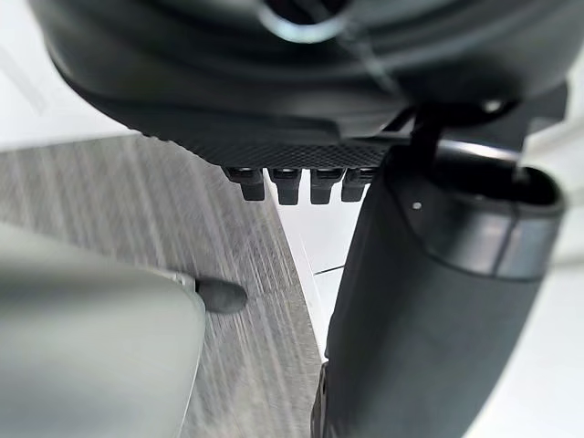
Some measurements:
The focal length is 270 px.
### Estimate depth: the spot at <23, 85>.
44 cm

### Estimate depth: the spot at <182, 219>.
60 cm

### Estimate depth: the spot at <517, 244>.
4 cm

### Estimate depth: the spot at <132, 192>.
58 cm

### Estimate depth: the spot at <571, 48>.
4 cm

